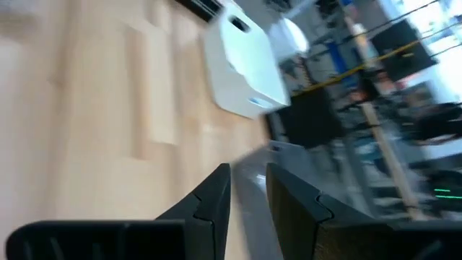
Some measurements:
am I lined up on the white bin seen at x=249, y=92 to within 2 centimetres nope
How far is the white bin seen at x=249, y=92 in front of your fingers, counting only the direction they point? Spell it out. twenty-nine centimetres
